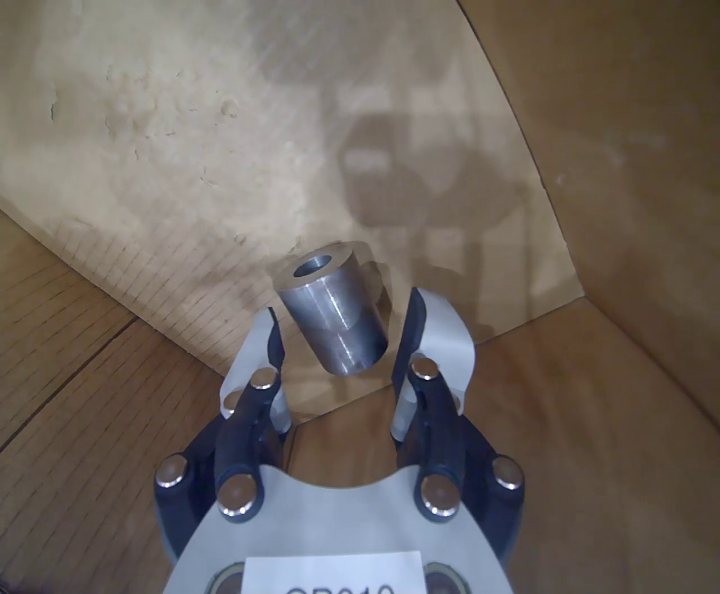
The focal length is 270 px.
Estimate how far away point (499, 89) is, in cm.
9.5
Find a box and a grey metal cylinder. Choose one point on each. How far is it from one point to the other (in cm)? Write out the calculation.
Box: pixel (169, 140), depth ≈ 11.0 cm
Grey metal cylinder: pixel (330, 298), depth ≈ 10.7 cm
Offset in the image plane ≈ 9.6 cm
Depth offset = 11.0 - 10.7 = 0.3 cm
Distance = sqrt(offset in the image plane^2 + depth offset^2) = sqrt(9.6^2 + 0.3^2) = 9.6 cm
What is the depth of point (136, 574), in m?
0.110
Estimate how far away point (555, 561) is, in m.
0.079
